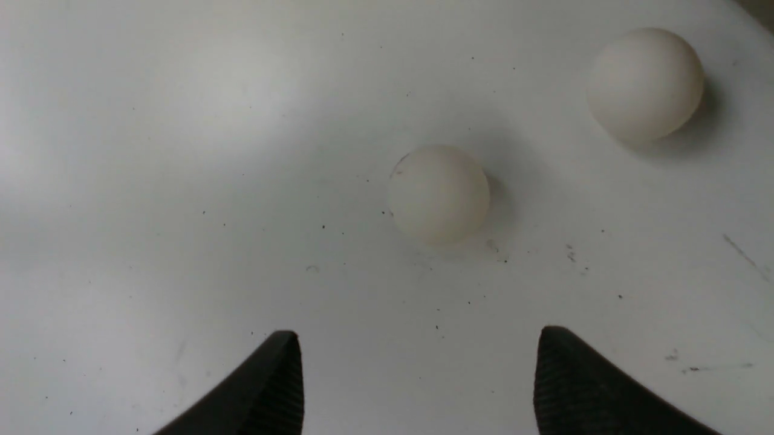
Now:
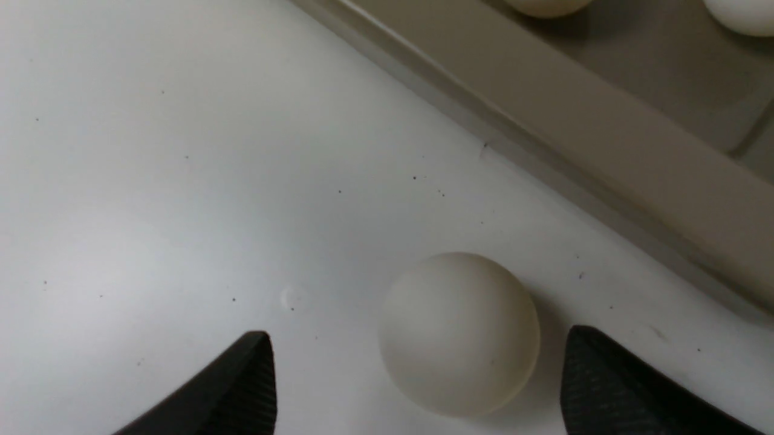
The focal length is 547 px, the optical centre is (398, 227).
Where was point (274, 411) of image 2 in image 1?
on the gripper
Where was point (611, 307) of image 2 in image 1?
[755, 90]
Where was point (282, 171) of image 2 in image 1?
out of view
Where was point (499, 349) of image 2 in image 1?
[676, 94]
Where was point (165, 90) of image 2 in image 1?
out of view
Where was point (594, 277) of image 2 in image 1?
[747, 67]
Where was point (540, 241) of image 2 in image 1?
[711, 37]
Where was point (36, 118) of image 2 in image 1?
out of view
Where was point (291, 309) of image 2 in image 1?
[514, 71]
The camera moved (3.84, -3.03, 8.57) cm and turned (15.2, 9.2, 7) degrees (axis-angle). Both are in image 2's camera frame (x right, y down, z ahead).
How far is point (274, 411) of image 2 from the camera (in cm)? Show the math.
In image 1: it moves with the camera, so can't triangulate
Depth by eye: about 12.1 cm
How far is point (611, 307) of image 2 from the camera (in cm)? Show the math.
In image 1: (755, 90)
Lens distortion: small
Without the rotation = (755, 90) rotated by (-15.2, -9.2, -7) degrees = (622, 210)
Disparity in y = 210 - 307 = -97 px
Pixels from centre = 210 - 227 = -17 px
Depth = (focal length * move down - pixels from centre * move ahead) / disparity = (547 * (-3.03) - (-17) * 8.57) / (-97) = (-1657.41 - (-145.69)) / (-97) = -1511.72 / (-97) = 15.6 cm
